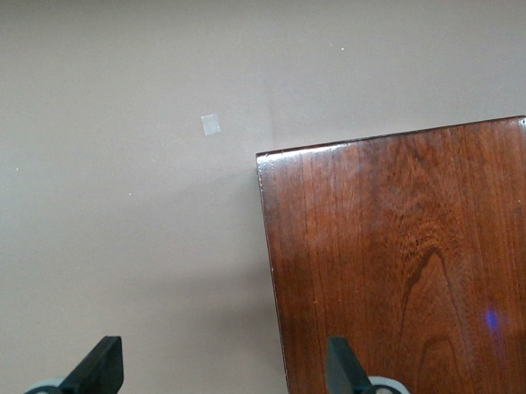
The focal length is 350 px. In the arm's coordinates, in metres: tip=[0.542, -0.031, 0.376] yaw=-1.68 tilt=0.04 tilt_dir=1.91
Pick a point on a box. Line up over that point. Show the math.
Box: pixel (405, 269)
Going straight down, the gripper lands at: (248, 233)
Error right in the picture ≈ 0.159 m
Error up in the picture ≈ -0.008 m
Picture right, in the arm's axes = (cos(yaw), sin(yaw)) = (cos(-1.68), sin(-1.68)) = (-0.109, -0.994)
Picture up, in the arm's axes = (-sin(yaw), cos(yaw)) = (0.994, -0.109)
Move = error right · picture right + error up · picture up = 0.159 · (-0.109, -0.994) + (-0.008) · (0.994, -0.109) = (-0.025, -0.157) m
New position = tip + move = (0.542, -0.031) + (-0.025, -0.157) = (0.517, -0.188) m
Length of the move = √((-0.025)² + (-0.157)²) = 0.159 m
Lined up already (within 0.02 m)? 0.159 ≥ 0.02, so no
